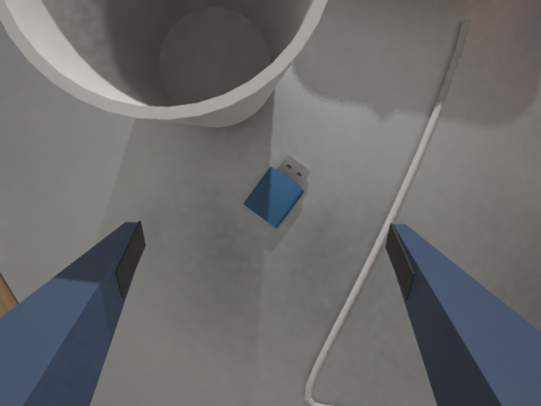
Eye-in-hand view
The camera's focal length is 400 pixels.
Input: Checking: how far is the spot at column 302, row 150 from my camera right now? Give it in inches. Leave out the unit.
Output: 7.8
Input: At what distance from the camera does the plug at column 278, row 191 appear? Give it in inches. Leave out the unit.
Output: 7.5
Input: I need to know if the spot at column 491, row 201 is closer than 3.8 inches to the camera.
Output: Nope.
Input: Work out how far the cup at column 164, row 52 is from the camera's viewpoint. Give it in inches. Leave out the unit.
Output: 7.5
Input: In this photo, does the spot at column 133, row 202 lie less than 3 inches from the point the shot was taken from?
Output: Nope.
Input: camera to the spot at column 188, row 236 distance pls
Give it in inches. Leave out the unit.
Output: 7.9
